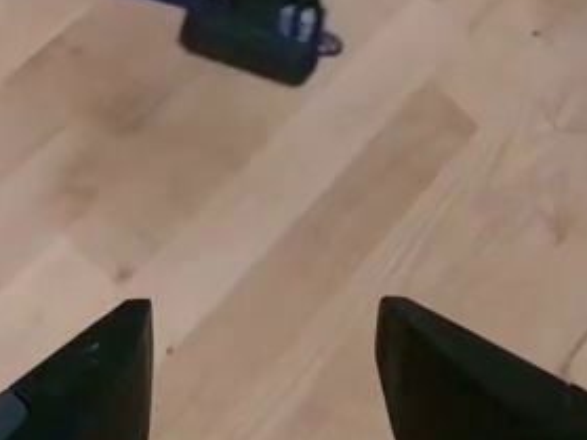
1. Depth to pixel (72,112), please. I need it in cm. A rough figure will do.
It's about 40 cm away.
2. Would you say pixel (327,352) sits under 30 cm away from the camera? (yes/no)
no
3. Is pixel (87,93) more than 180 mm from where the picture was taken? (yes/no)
yes
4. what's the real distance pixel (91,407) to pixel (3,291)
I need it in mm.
333 mm
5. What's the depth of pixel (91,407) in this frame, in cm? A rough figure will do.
Depth: 7 cm.
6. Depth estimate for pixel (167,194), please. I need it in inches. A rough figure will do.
About 16 in.
